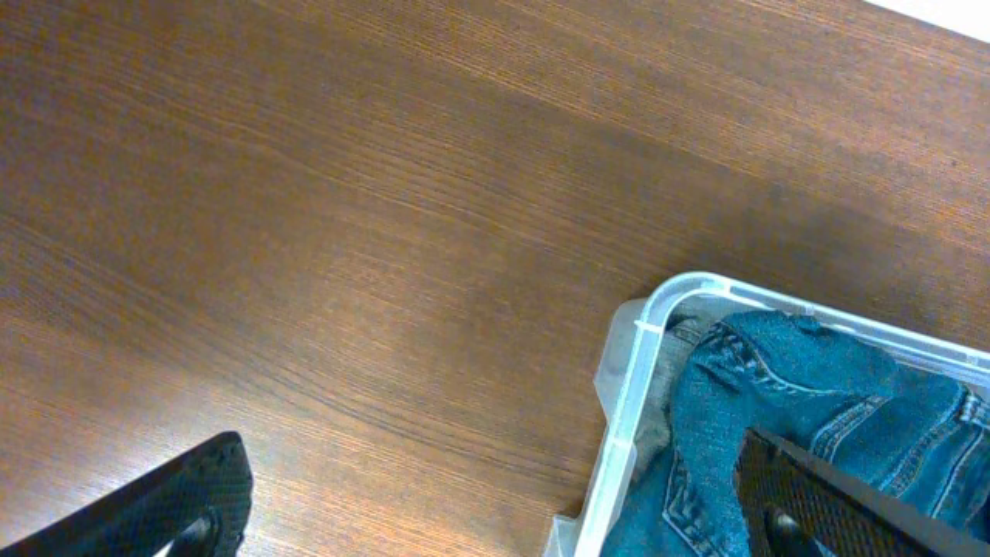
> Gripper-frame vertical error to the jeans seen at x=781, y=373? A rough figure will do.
0.07 m down.
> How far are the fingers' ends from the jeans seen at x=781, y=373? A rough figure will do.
0.20 m.
